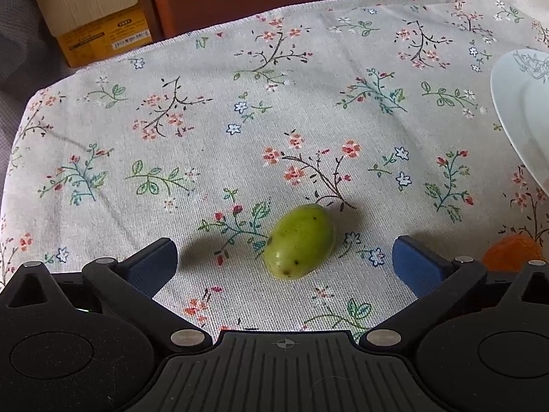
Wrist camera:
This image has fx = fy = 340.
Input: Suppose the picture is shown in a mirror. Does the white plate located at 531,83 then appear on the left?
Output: yes
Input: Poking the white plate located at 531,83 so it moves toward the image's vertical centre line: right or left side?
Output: right
